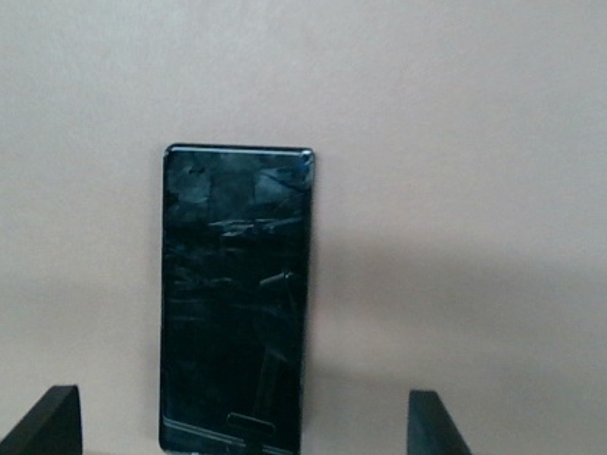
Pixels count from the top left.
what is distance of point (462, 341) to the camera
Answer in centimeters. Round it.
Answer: around 28 cm
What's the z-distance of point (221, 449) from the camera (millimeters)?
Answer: around 281 mm
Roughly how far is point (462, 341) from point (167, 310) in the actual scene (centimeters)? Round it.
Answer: around 15 cm
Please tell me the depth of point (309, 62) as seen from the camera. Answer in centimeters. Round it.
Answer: around 26 cm
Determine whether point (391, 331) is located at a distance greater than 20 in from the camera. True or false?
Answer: false
